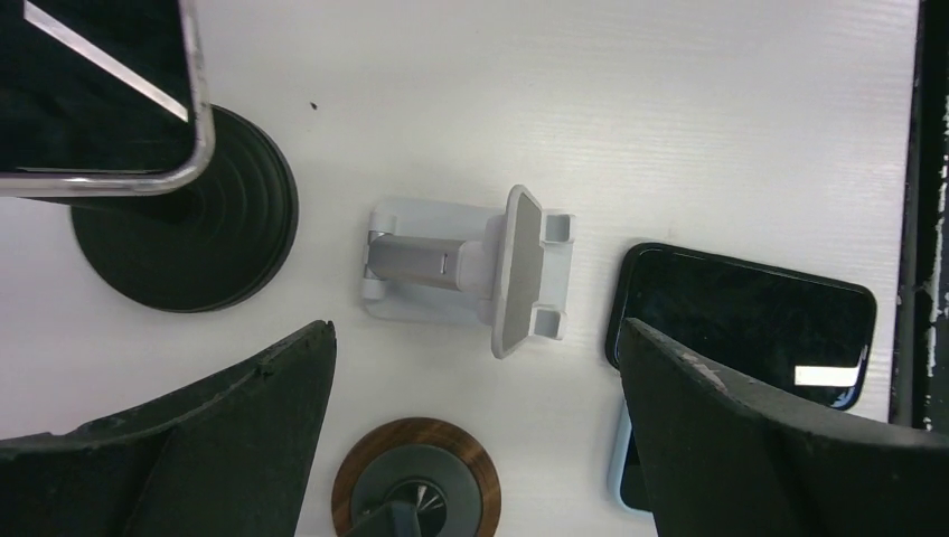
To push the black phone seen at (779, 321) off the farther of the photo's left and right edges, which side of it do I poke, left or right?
right

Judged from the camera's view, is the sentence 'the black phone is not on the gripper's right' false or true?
false

